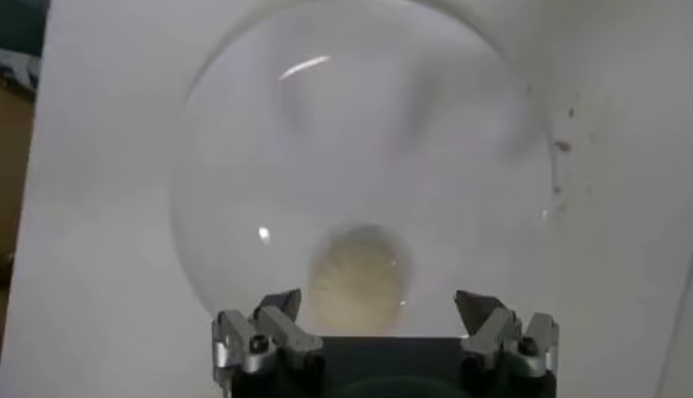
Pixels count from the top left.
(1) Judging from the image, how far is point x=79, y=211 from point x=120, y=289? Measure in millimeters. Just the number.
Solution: 75
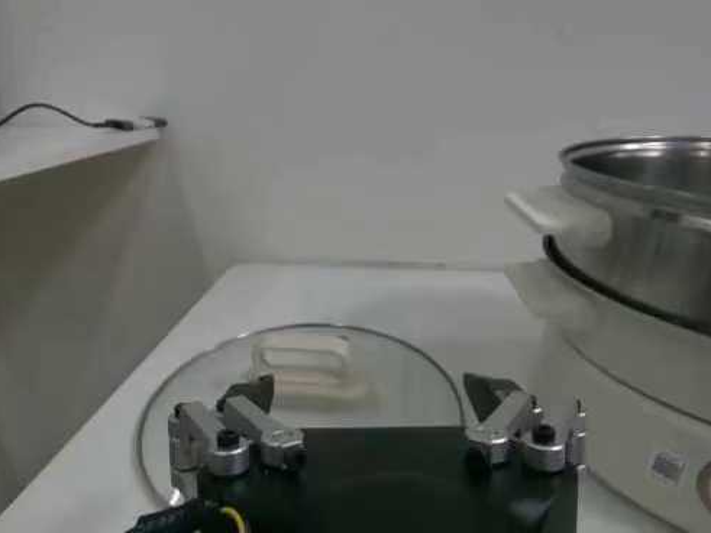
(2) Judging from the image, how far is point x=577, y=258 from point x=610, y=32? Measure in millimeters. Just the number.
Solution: 416
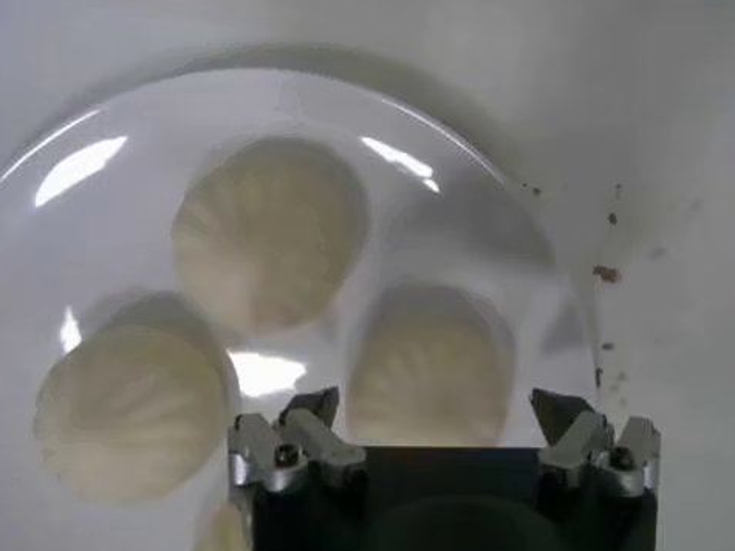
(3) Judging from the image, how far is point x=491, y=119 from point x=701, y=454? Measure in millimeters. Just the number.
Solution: 212
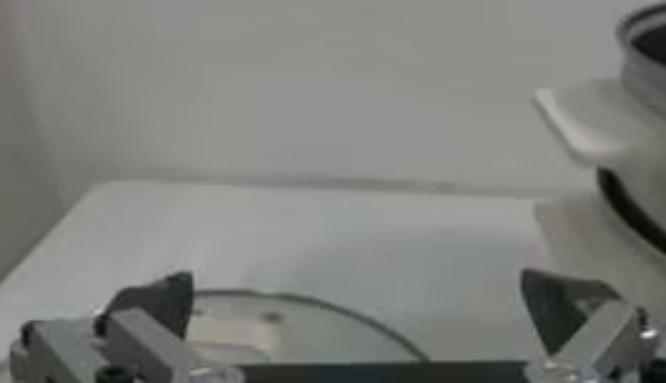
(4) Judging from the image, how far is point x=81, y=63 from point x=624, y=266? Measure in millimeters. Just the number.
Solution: 548
